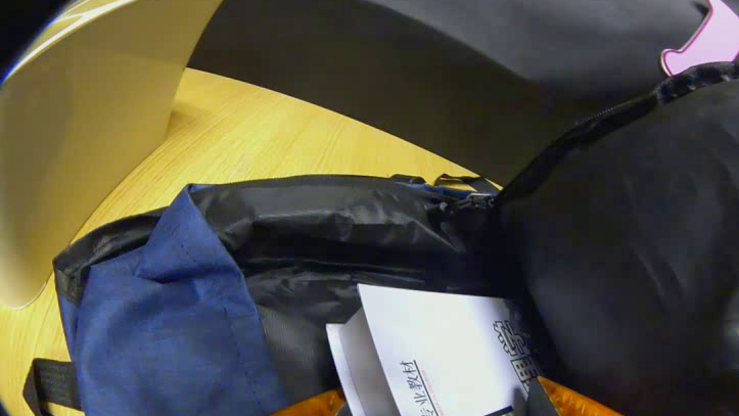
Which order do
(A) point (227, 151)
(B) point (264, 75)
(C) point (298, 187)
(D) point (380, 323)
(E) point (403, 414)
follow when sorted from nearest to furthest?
(E) point (403, 414) → (D) point (380, 323) → (C) point (298, 187) → (A) point (227, 151) → (B) point (264, 75)

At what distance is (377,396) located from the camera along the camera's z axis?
0.327 feet

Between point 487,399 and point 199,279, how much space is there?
0.14 m

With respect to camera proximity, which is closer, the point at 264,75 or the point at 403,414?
the point at 403,414

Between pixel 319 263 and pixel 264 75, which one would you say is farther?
pixel 264 75

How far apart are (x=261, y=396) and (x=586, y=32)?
0.52 metres

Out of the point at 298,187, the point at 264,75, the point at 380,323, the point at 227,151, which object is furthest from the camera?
the point at 264,75

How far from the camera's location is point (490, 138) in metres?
0.45

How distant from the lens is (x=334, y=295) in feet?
0.54

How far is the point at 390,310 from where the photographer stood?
0.399ft

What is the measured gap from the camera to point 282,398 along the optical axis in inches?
4.47

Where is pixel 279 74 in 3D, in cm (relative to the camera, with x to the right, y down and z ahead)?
(-13.4, -21.0, 40.4)

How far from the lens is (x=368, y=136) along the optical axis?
0.43 m

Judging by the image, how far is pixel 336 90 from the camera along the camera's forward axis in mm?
421

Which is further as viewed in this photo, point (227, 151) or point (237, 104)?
point (237, 104)

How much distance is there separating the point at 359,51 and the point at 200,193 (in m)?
0.33

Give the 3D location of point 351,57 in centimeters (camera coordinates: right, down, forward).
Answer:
(-3.7, -22.5, 38.9)

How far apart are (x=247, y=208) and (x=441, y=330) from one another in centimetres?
10.8

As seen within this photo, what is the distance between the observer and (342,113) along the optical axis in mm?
446

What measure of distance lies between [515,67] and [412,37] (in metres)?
0.14

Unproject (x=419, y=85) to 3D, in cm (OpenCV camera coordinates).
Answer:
(5.7, -19.0, 40.8)

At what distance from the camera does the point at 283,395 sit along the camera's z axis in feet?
0.38

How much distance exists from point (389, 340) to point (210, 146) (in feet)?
0.83
